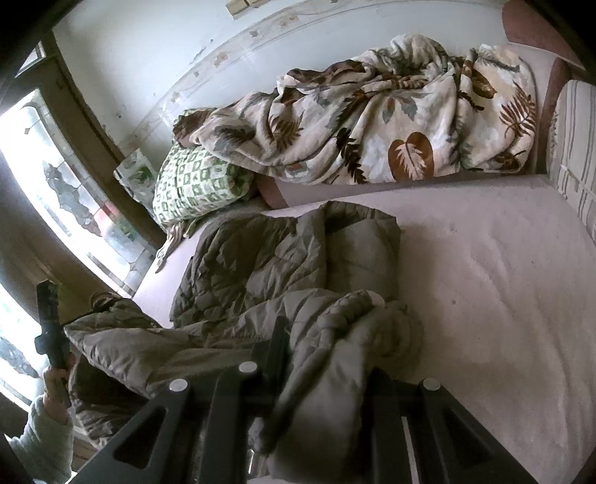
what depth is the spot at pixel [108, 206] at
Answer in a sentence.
The spot at pixel [108, 206] is at a depth of 89.2 cm.
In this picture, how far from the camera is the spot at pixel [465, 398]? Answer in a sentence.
The spot at pixel [465, 398] is at a depth of 19.2 cm.
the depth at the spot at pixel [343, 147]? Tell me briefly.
The spot at pixel [343, 147] sits 49.3 cm from the camera.
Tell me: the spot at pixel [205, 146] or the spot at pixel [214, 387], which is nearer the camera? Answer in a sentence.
For the spot at pixel [205, 146] versus the spot at pixel [214, 387], closer to the camera is the spot at pixel [214, 387].
